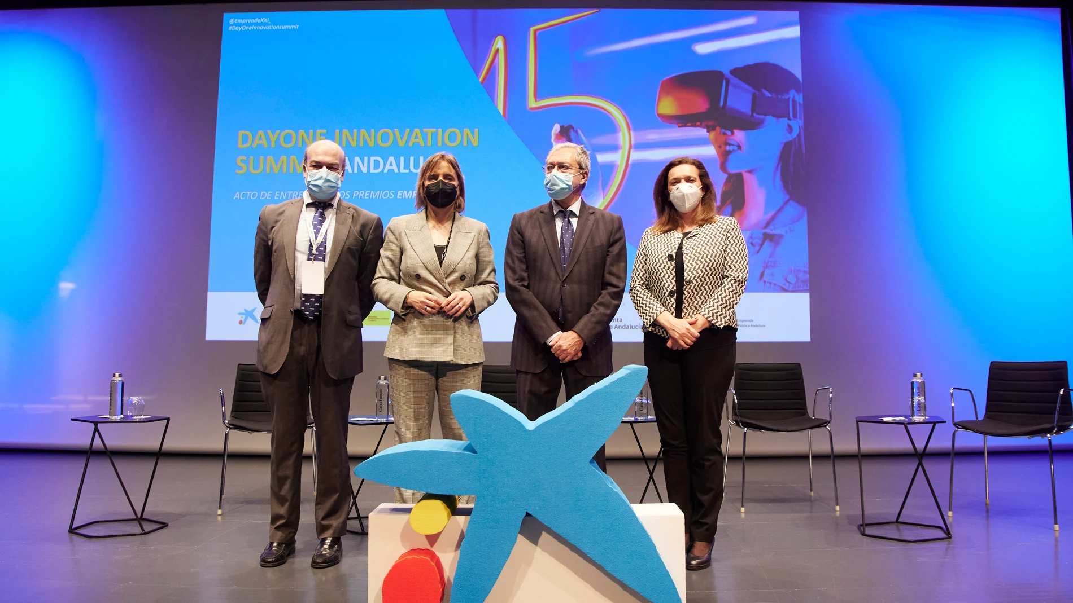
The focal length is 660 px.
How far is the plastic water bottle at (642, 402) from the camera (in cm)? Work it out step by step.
Opposite edges: (643, 384), (648, 417)
Real span ≈ 17.8 cm
Span in the image = √((648 − 643)² + (417 − 384)²) = 33 px
Distance = focal length × real span ÷ span in the image = 660 × 17.8 ÷ 33 = 356.0 cm
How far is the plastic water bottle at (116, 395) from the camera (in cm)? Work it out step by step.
Opposite edges: (117, 372), (115, 417)
Real span ≈ 20.6 cm
Span in the image = √((117 − 115)² + (417 − 372)²) = 45 px
Distance = focal length × real span ÷ span in the image = 660 × 20.6 ÷ 45 = 302.1 cm
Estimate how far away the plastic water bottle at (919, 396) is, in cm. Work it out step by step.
Opposite edges: (916, 372), (918, 420)
Real span ≈ 24.9 cm
Span in the image = √((918 − 916)² + (420 − 372)²) = 48 px
Distance = focal length × real span ÷ span in the image = 660 × 24.9 ÷ 48 = 342.4 cm
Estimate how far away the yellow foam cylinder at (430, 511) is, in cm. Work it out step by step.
Opposite edges: (410, 512), (455, 511)
Real span ≈ 11.3 cm
Span in the image = √((455 − 410)² + (512 − 511)²) = 45 px
Distance = focal length × real span ÷ span in the image = 660 × 11.3 ÷ 45 = 165.7 cm
